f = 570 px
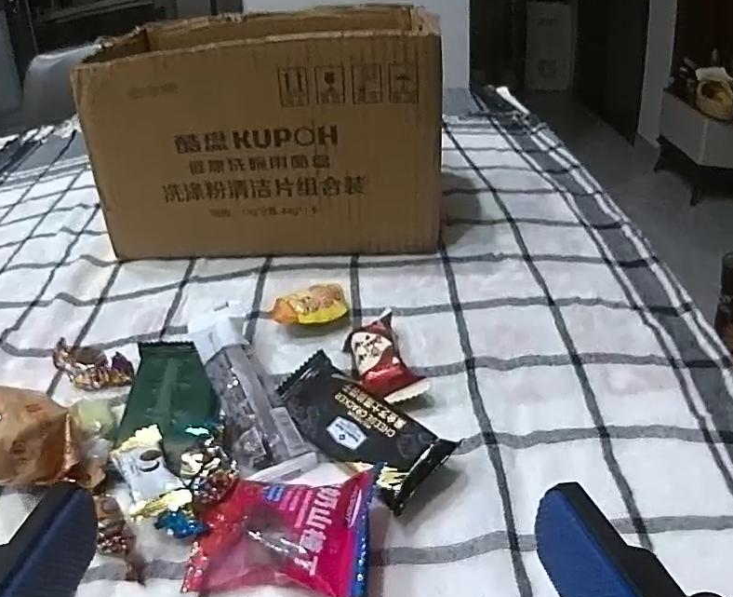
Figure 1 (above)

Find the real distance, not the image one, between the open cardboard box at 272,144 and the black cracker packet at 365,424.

approx. 18.5 centimeters

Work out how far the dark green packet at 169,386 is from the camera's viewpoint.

approx. 27.4 centimeters

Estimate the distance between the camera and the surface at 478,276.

approx. 36.8 centimeters

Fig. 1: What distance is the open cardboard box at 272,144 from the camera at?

approx. 34.1 centimeters

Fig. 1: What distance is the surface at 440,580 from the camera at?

approx. 19.7 centimeters

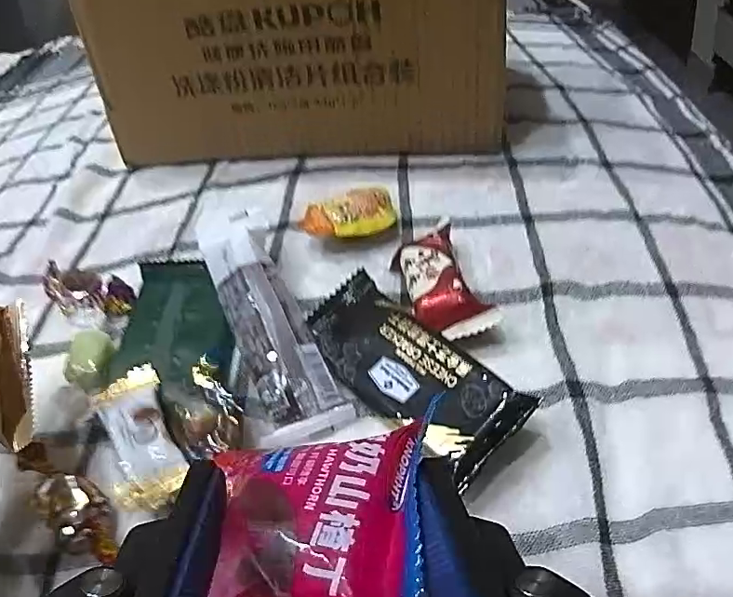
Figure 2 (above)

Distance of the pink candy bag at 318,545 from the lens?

approx. 10.5 centimeters

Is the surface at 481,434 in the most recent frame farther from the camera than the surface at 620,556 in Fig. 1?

yes

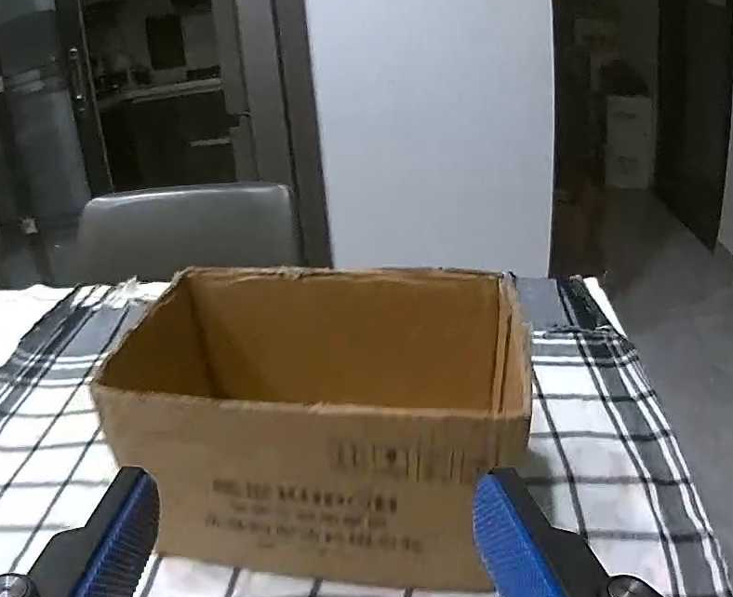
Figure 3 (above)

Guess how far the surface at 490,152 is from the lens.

approx. 138.9 centimeters

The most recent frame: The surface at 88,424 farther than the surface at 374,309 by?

approx. 9.8 centimeters

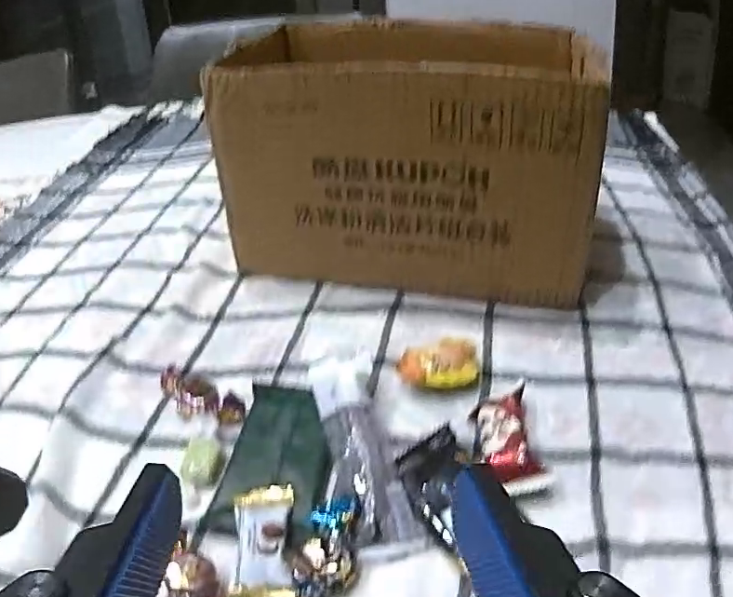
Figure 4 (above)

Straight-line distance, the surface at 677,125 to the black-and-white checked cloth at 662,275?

approx. 297.5 centimeters

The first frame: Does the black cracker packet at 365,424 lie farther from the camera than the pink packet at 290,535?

yes

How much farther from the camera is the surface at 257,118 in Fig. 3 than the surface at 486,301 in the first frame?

126.7 centimeters

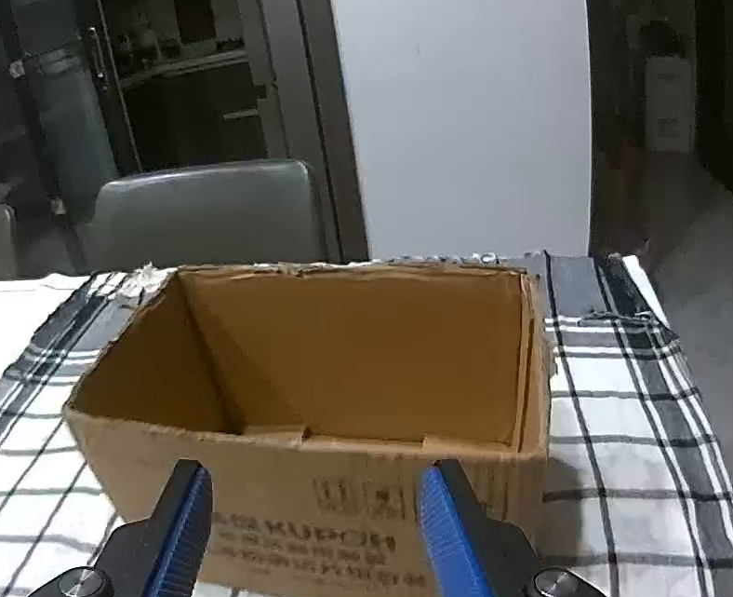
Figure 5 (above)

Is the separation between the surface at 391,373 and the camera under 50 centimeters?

yes

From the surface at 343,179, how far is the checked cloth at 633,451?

approx. 118.3 centimeters

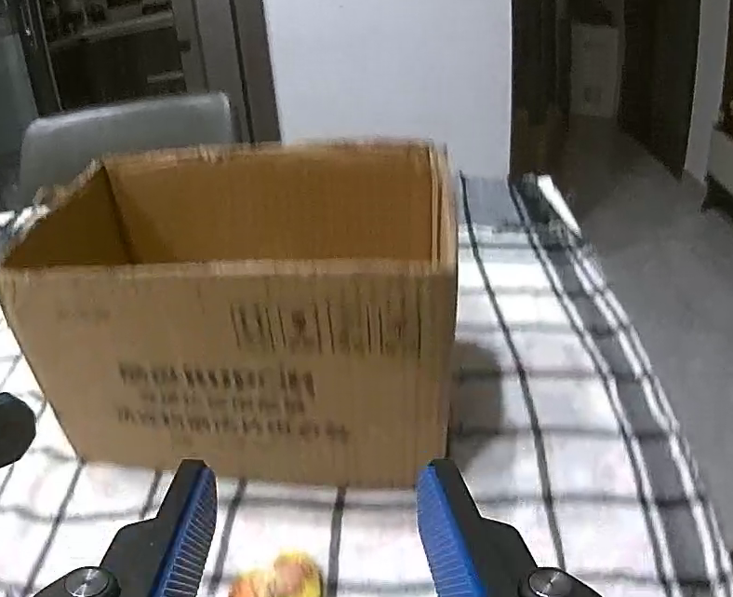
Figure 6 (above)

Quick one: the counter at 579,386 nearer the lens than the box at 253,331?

no

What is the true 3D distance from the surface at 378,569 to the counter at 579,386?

approx. 19.0 centimeters

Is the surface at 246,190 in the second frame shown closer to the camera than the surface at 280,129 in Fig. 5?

yes

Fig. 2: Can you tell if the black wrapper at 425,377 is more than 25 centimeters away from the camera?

no

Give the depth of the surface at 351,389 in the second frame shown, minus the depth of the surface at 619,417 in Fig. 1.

-6.1 centimeters

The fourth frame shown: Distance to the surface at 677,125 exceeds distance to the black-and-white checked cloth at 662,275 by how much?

approx. 237.4 centimeters

